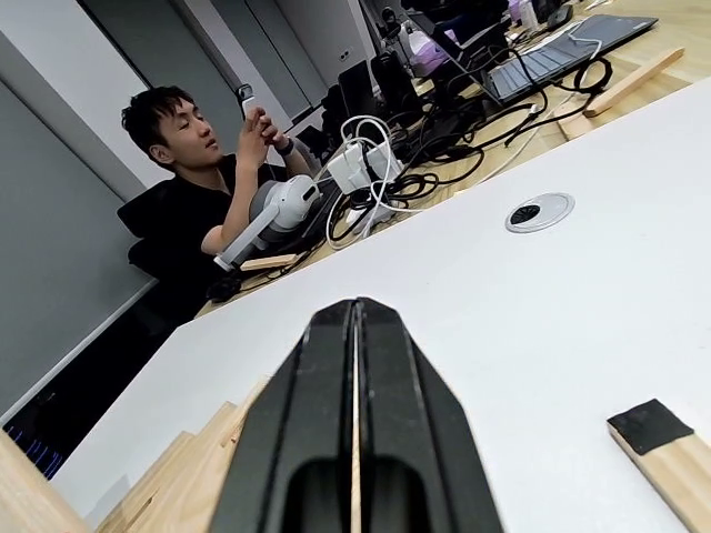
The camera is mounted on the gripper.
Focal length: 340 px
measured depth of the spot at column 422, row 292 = 33.2 cm
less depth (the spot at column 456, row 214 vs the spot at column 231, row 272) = the spot at column 456, row 214
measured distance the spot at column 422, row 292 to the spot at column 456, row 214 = 13.4 cm
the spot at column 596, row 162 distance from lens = 32.5 cm
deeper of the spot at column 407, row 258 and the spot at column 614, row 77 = the spot at column 614, row 77
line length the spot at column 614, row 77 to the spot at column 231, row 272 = 79.3 cm
